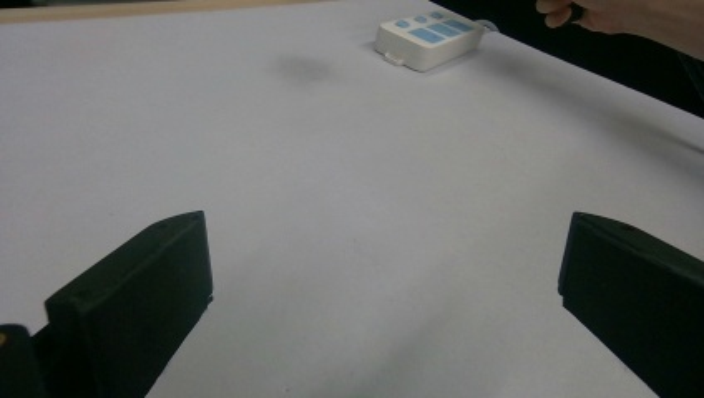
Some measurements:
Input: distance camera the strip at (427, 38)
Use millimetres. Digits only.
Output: 391
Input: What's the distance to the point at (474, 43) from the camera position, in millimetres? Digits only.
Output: 461
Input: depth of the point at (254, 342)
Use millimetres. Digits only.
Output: 155
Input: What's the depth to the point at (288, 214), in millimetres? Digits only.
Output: 211
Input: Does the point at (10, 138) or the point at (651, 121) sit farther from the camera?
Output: point at (651, 121)
